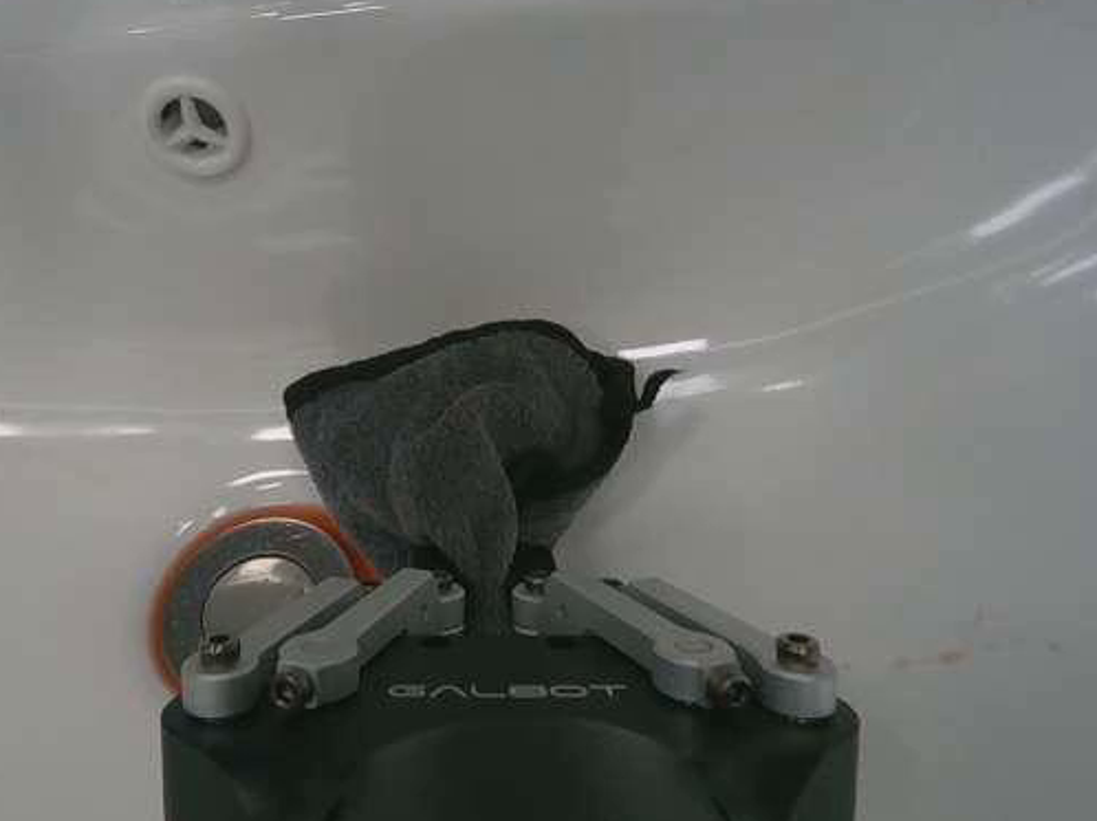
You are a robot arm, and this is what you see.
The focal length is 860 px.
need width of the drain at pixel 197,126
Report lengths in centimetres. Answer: 2.7
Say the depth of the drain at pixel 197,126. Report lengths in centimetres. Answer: 22.0
